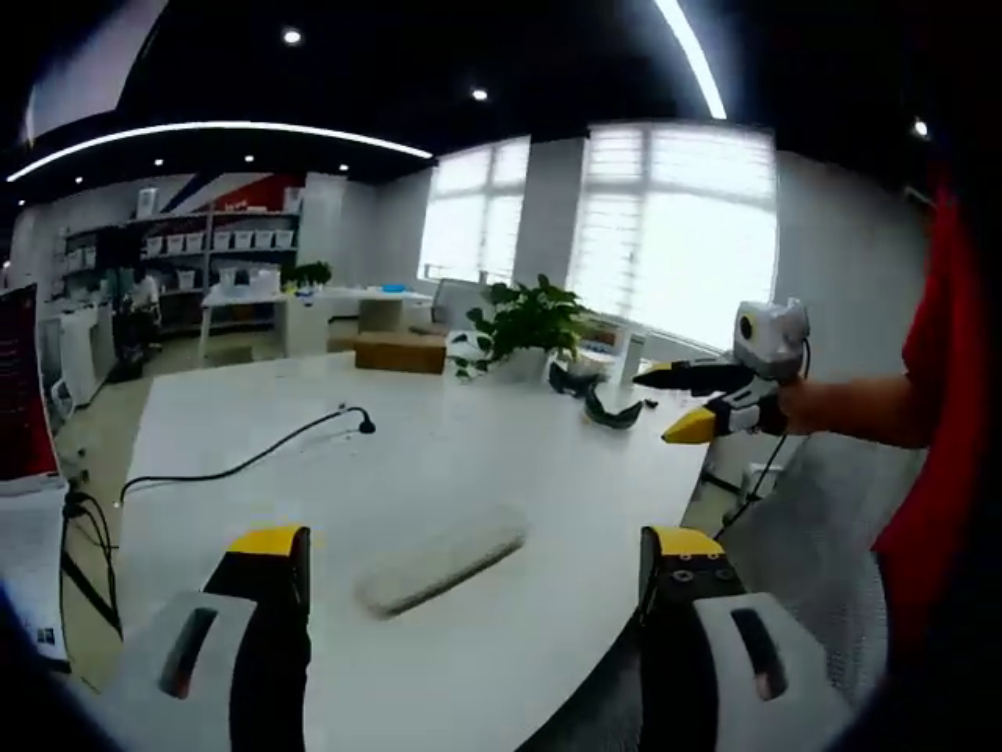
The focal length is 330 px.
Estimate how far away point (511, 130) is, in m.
3.155
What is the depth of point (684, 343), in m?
2.186
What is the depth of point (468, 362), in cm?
107.8
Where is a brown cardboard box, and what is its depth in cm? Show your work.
Location: (387, 351)
Endpoints: (356, 352), (445, 352)
Size in pixels = 445 - 356 = 89 px
True size ~ 30.0 cm
Distance = focal length * true size / size in pixels = 330 * 30.0 / 89 = 111.2 cm
